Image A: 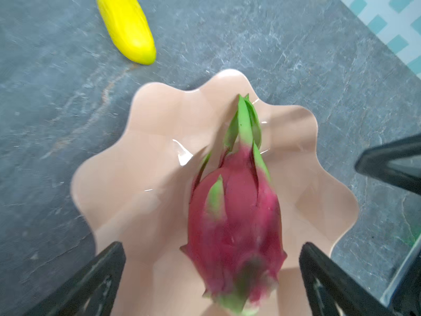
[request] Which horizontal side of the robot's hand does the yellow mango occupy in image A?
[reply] Left
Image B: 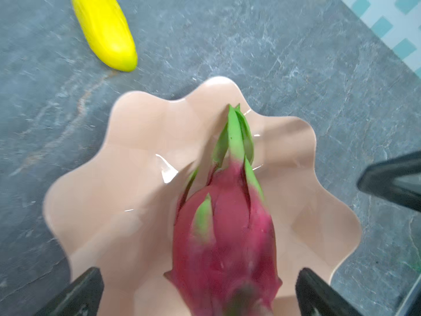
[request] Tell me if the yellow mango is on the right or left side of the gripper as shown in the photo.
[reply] Left
